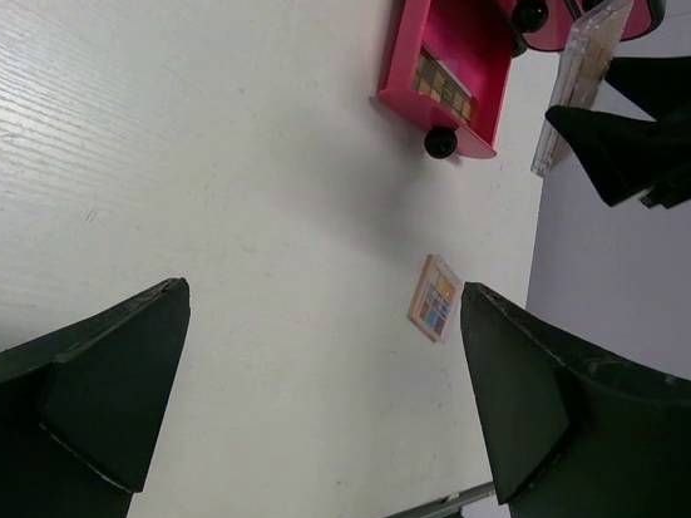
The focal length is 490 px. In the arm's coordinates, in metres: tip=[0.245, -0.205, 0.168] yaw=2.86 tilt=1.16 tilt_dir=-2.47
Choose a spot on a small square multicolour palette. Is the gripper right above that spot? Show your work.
Small square multicolour palette: at (438, 292)
Spot straight below the gripper: (82, 261)
Error right in the image ≈ 0.356 m
Error up in the image ≈ -0.058 m
Image right, in the arm's axes = (cos(yaw), sin(yaw)) = (cos(2.86), sin(2.86)) = (-0.961, 0.278)
Image up, in the arm's axes = (-sin(yaw), cos(yaw)) = (-0.278, -0.961)
Move = error right * image right + error up * image up = 0.356 * (-0.961, 0.278) + (-0.058) * (-0.278, -0.961) = (-0.326, 0.155) m
New position = tip + move = (0.245, -0.205) + (-0.326, 0.155) = (-0.081, -0.050) m
Distance to move = sqrt((-0.326)^2 + 0.155^2) = 0.361 m
Lined up (within 0.02 m)? 0.361 >= 0.02, so no
